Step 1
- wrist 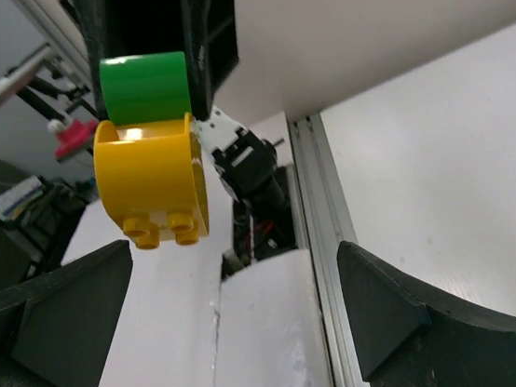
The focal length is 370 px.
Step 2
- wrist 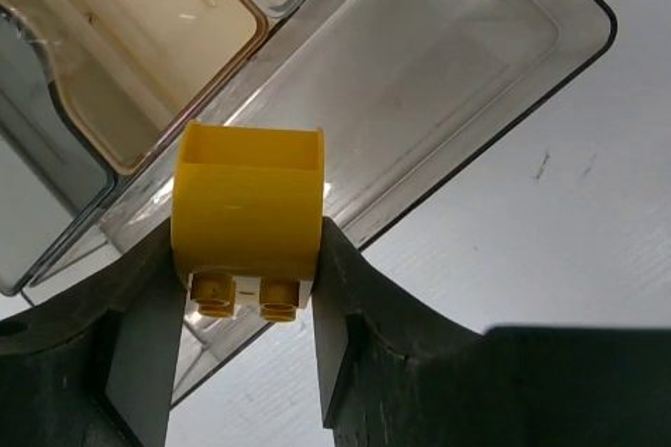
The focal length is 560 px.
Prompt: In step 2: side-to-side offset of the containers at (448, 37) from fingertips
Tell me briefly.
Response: 8.0 cm right, roughly.

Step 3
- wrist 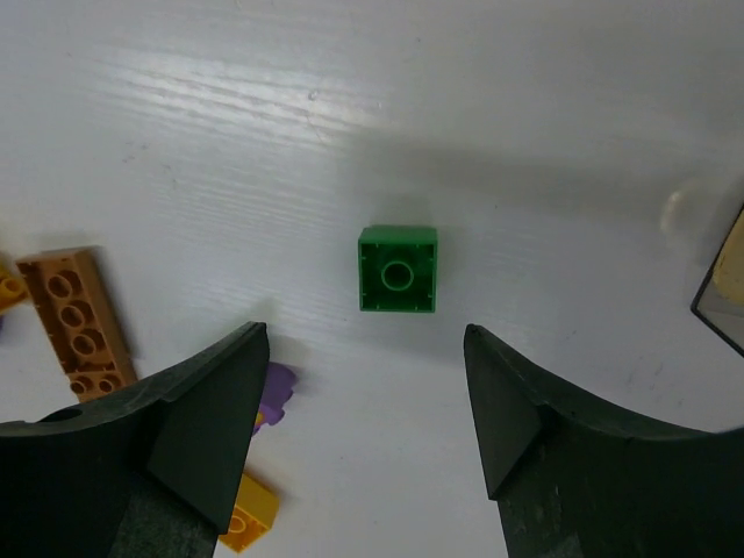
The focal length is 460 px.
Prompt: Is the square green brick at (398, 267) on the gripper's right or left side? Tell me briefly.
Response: The square green brick at (398, 267)? right.

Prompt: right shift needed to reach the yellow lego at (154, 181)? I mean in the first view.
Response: No

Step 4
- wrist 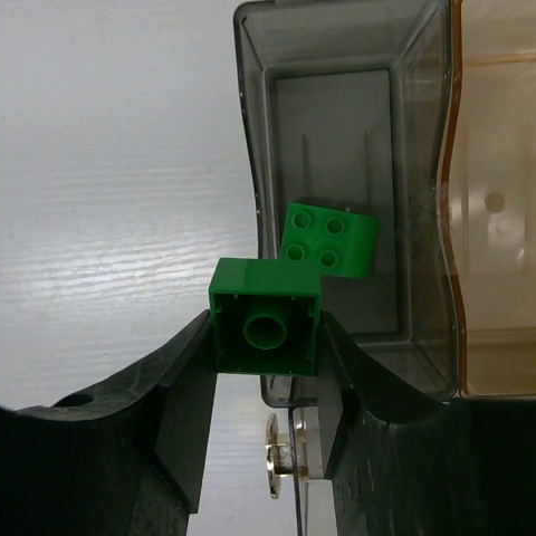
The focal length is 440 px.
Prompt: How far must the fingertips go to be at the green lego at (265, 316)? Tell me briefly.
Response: The gap is 2.6 cm.

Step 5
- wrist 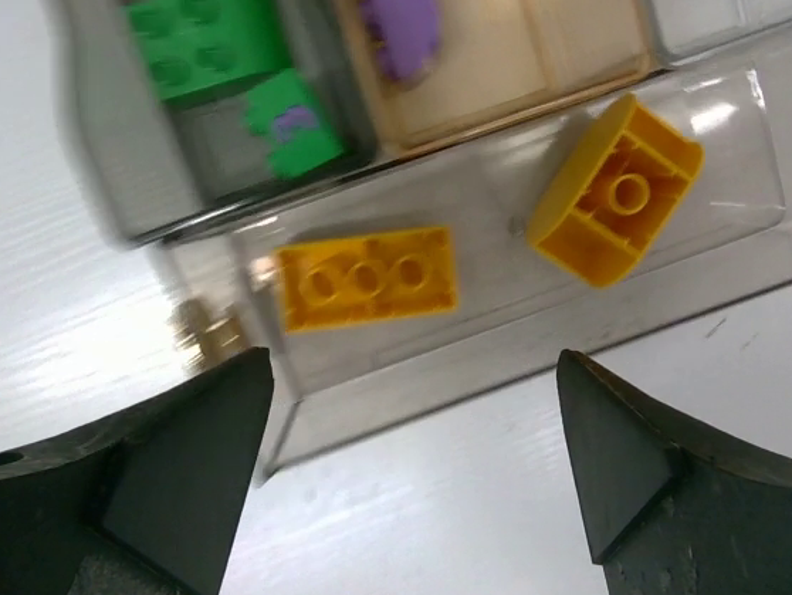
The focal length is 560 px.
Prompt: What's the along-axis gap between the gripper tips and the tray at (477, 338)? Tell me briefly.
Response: About 5.6 cm along the axis.

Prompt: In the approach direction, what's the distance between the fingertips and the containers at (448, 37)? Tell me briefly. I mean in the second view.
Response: Approx. 10.7 cm.

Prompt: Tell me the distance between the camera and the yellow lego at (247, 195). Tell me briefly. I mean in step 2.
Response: Looks like 12.2 cm.

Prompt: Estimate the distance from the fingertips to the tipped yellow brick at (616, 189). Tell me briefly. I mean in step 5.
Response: About 9.7 cm straight-line.

